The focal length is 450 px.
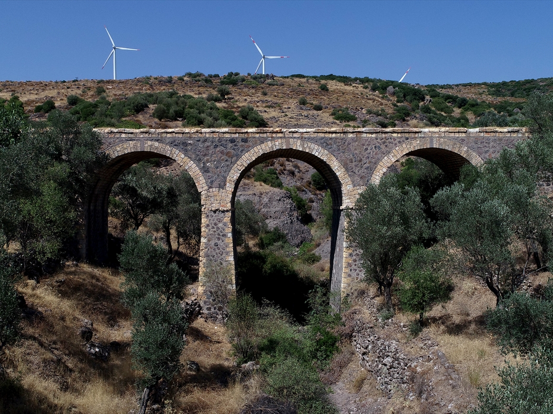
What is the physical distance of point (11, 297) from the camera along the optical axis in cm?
794

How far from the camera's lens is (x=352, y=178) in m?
15.5

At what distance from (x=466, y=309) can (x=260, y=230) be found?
16718mm

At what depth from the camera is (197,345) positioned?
1340 cm

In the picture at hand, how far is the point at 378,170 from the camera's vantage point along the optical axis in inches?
613

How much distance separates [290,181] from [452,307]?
25.5 meters

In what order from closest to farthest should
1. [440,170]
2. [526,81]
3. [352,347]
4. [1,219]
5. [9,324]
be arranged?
[9,324], [1,219], [352,347], [440,170], [526,81]

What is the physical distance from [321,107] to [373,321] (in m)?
33.0

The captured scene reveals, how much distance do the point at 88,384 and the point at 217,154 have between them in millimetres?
8056

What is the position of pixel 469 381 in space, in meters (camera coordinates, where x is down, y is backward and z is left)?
(3.27, -8.30, -3.60)

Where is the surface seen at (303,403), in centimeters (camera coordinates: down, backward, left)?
(439, -1000, -61)

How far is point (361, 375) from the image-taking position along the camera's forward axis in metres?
12.1

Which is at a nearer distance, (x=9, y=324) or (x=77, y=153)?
(x=9, y=324)

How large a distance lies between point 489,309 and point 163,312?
23.3 feet

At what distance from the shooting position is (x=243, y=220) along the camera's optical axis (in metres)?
25.0

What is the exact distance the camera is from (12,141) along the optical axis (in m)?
14.0

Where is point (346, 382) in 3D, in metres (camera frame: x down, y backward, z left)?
(4.85, -12.37, -1.93)

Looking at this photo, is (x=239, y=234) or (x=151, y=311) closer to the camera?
(x=151, y=311)

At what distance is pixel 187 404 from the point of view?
10.8 m

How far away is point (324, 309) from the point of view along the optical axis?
14.9 meters

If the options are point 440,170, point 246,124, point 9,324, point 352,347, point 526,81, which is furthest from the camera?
point 526,81

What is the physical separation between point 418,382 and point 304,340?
15.6 ft
